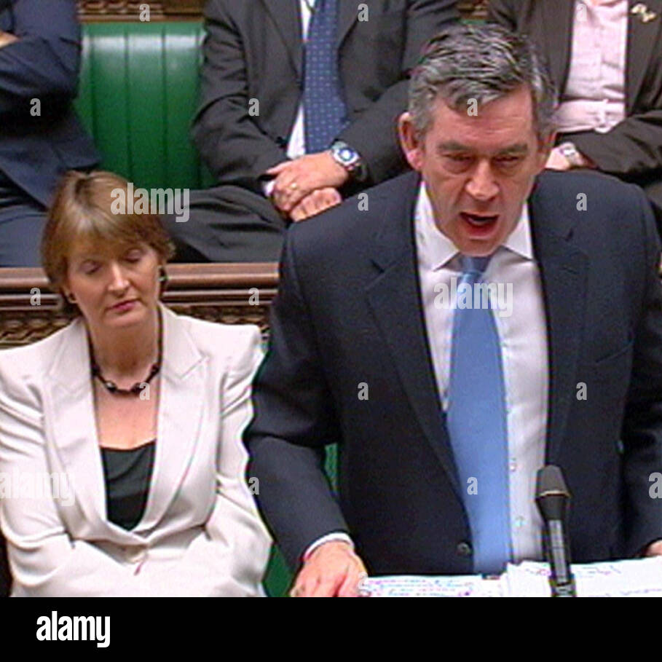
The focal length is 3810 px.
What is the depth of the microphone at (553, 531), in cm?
313.1
